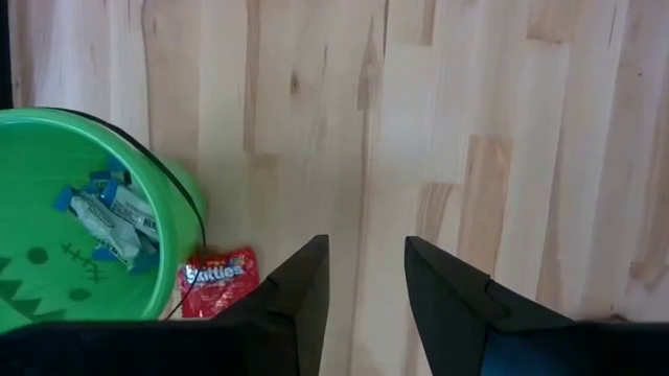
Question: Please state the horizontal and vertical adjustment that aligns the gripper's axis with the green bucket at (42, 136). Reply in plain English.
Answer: For a straight-on approach to the green bucket at (42, 136), shift the end effector 207 millimeters left and 14 millimeters up.

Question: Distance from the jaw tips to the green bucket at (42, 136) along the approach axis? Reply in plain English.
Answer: Depth-wise, along the approach, the green bucket at (42, 136) lies in front of the fingers by 124 millimeters.

